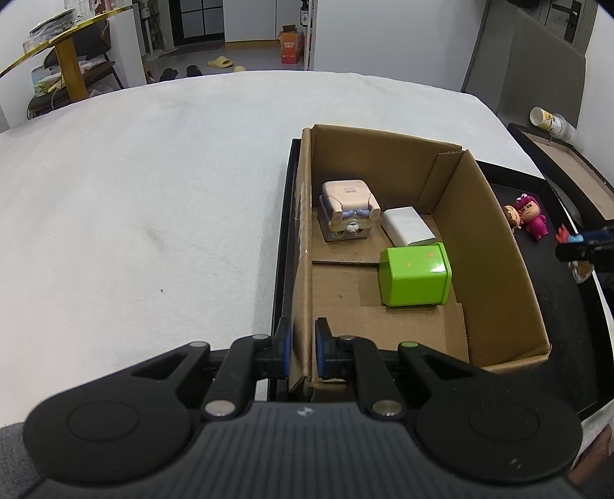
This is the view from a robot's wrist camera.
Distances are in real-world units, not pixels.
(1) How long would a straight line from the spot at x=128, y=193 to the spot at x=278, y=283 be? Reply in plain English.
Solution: The distance of the spot at x=128, y=193 from the spot at x=278, y=283 is about 25 cm.
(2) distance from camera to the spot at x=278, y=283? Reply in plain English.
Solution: The spot at x=278, y=283 is at a depth of 23 cm.
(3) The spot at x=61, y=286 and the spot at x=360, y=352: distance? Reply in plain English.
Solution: Straight-line distance, the spot at x=61, y=286 to the spot at x=360, y=352: 32 cm.
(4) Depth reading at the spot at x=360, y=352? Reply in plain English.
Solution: The distance between the lens and the spot at x=360, y=352 is 9 cm.
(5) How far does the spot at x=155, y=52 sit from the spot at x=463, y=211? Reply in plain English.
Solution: The real-world distance between the spot at x=463, y=211 and the spot at x=155, y=52 is approximately 336 cm.
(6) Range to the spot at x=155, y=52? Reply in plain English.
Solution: Measured from the camera, the spot at x=155, y=52 is 216 cm away.
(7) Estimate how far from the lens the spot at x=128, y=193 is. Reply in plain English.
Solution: Measured from the camera, the spot at x=128, y=193 is 32 cm away.
